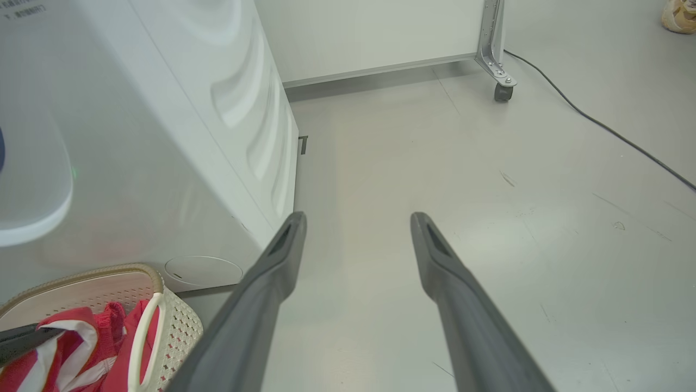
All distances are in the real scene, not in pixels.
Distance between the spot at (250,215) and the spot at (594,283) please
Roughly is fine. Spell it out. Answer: Forty-eight centimetres
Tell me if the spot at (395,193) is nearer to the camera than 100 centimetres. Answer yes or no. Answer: Yes
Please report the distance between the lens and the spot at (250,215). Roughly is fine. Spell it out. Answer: Thirty-three centimetres
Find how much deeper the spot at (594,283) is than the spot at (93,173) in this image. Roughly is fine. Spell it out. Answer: Thirteen centimetres
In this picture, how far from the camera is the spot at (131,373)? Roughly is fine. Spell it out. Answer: Twenty-four centimetres
